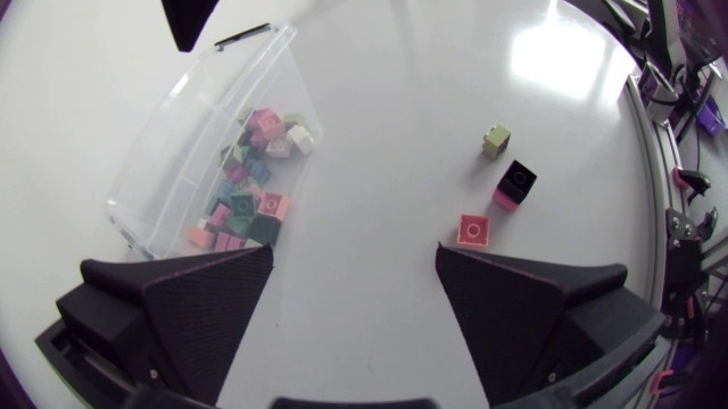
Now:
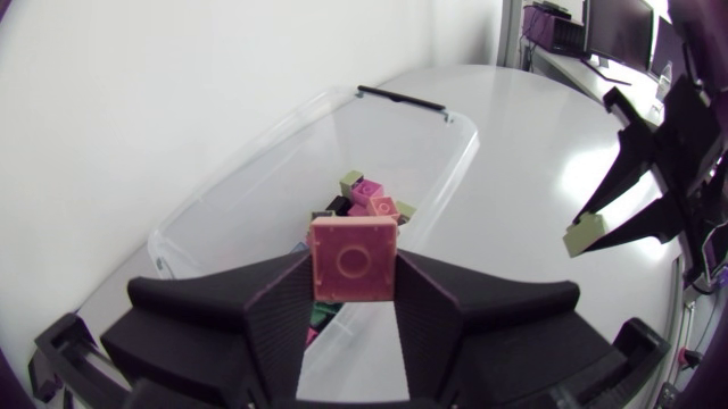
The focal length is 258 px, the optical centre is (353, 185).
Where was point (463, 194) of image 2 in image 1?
[350, 89]
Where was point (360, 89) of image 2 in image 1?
[217, 45]
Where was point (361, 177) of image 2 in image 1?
[252, 110]
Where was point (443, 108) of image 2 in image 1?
[266, 24]
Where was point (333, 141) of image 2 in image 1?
[218, 91]
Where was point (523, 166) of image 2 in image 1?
[408, 47]
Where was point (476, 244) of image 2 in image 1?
[367, 122]
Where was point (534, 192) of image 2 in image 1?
[421, 63]
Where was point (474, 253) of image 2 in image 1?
[367, 130]
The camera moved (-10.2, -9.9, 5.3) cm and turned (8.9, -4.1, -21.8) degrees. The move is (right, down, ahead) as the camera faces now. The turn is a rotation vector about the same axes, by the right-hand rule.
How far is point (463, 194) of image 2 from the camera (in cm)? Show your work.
In image 1: (350, 89)
Lens distortion: too large to triangulate
Depth: about 38.5 cm
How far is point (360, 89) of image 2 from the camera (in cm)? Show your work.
In image 1: (217, 45)
Lens distortion: too large to triangulate
Depth: about 28.2 cm
